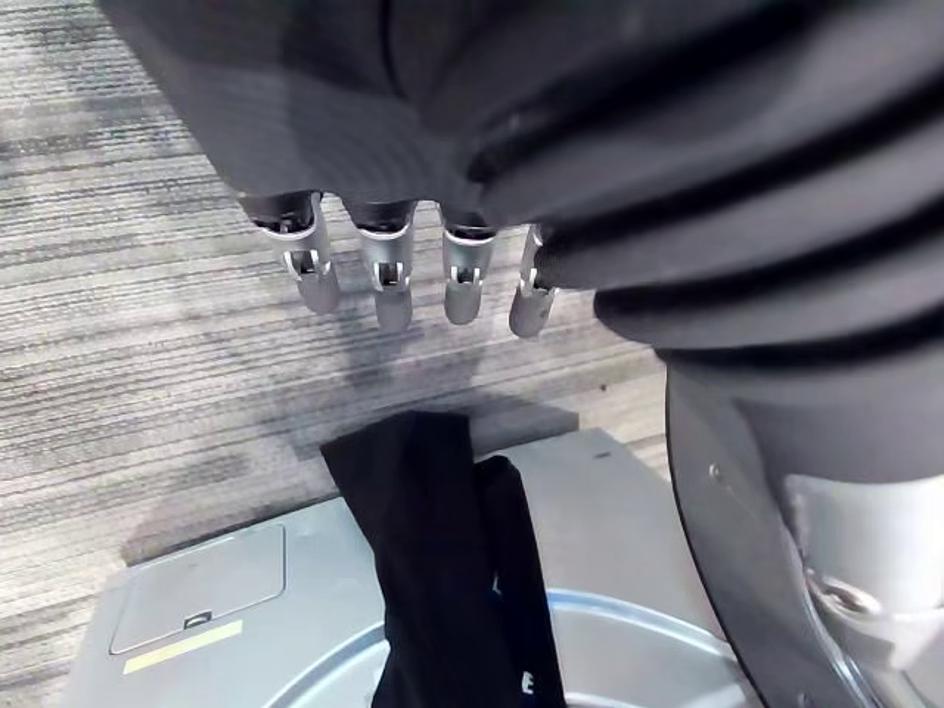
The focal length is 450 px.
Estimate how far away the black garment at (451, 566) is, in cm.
36.2
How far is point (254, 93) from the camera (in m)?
0.062
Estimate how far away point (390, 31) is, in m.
0.050
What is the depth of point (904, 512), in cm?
7.8
